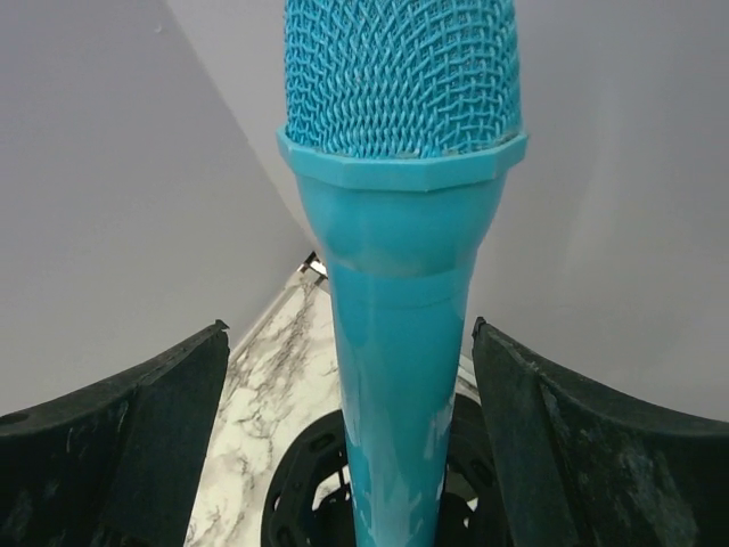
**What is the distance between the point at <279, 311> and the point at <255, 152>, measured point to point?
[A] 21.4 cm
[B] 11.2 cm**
[A] 21.4 cm

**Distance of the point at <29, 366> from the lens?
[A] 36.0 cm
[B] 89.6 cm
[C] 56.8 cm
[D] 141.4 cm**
[A] 36.0 cm

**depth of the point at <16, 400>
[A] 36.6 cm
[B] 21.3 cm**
[A] 36.6 cm

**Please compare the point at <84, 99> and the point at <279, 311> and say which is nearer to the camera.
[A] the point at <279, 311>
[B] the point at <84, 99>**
[B] the point at <84, 99>

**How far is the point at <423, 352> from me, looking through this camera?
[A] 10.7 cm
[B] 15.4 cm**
[A] 10.7 cm

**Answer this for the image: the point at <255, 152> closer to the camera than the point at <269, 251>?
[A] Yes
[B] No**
[A] Yes

